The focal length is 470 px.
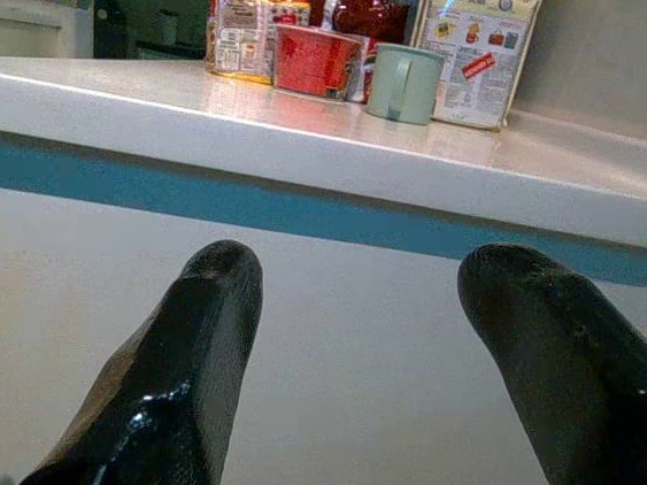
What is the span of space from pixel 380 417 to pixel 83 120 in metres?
0.326

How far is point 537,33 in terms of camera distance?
0.654 meters

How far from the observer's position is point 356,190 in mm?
318

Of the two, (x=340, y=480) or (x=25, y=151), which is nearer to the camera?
(x=25, y=151)

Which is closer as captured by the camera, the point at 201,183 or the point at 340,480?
the point at 201,183

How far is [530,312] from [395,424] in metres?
0.363

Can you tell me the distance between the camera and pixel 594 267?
35.3 centimetres

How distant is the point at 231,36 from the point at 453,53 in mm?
321

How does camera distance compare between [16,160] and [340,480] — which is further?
[340,480]

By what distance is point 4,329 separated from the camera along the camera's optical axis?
1.244ft

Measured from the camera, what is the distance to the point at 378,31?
26.90 inches

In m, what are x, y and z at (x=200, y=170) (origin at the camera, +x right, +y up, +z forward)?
(-0.085, 0.050, 0.324)

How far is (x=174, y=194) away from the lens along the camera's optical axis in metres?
0.331

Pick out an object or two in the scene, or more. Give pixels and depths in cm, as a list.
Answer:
- mug (403, 82): 51.4 cm

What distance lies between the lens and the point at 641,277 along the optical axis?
0.356 metres

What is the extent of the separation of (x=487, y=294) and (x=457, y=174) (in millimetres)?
234

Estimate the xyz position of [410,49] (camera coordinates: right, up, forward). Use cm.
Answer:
(9.6, 21.2, 50.4)

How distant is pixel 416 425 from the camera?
0.410m
